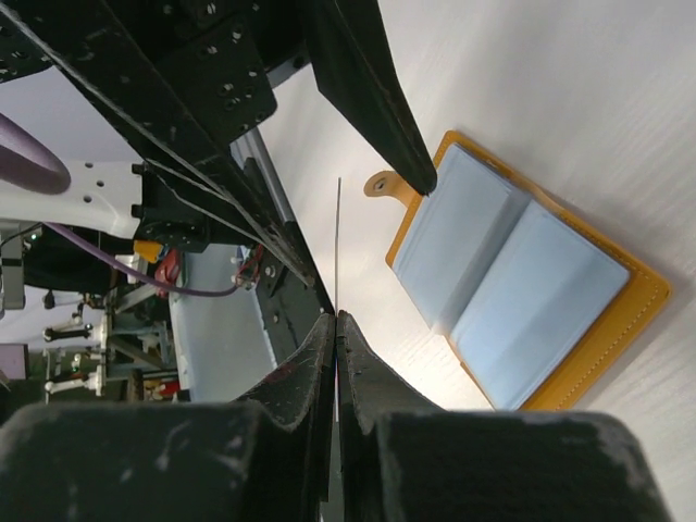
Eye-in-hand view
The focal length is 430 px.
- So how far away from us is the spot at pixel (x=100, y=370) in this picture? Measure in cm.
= 296.5
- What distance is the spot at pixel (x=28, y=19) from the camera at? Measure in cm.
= 10.2
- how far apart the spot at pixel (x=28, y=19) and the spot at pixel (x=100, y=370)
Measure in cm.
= 340.5
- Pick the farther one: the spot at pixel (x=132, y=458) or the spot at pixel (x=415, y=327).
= spot at pixel (x=415, y=327)
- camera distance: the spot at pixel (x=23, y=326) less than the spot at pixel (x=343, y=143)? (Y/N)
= N
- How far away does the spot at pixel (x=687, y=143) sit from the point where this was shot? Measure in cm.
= 16.3
